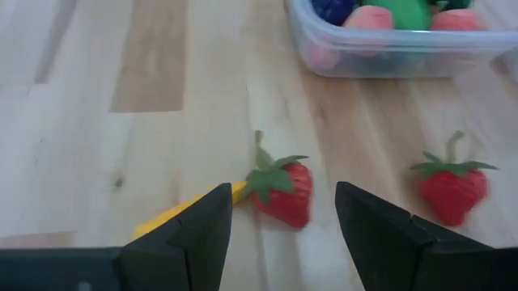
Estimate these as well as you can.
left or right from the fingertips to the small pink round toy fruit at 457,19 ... right
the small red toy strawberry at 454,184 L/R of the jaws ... right
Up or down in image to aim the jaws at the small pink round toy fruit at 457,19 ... up
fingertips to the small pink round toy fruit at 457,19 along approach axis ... 0.095 meters
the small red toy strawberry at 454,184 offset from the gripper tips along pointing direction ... 0.028 meters
